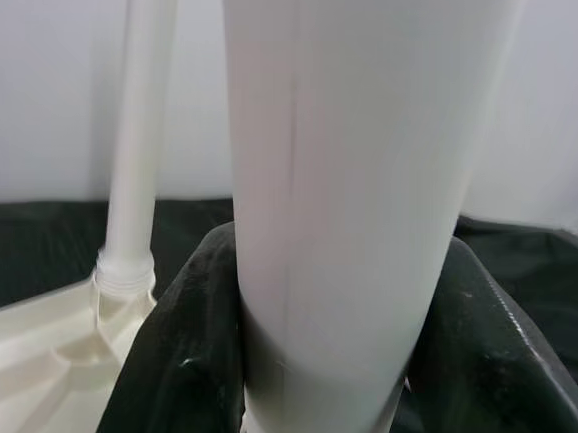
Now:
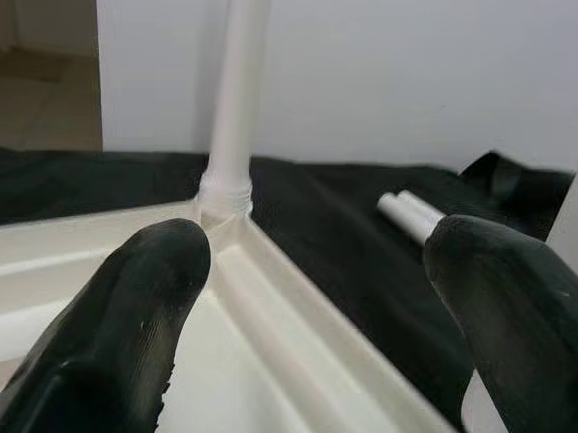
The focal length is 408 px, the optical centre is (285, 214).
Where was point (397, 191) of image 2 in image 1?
hidden
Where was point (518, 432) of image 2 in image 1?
on the gripper
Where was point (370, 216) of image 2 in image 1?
hidden
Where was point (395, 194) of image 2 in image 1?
hidden
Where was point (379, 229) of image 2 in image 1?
hidden
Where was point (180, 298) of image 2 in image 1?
on the gripper
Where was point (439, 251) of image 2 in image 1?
on the gripper
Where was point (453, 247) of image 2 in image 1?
on the gripper
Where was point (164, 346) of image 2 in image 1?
on the gripper
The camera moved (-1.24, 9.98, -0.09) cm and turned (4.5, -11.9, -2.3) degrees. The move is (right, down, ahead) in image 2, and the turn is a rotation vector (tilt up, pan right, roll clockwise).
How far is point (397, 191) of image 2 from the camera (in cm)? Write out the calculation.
Same point in image 1: hidden, so can't triangulate
Depth ≈ 61.0 cm
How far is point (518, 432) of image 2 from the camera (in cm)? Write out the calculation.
Same point in image 1: it moves with the camera, so can't triangulate
Depth ≈ 6.9 cm
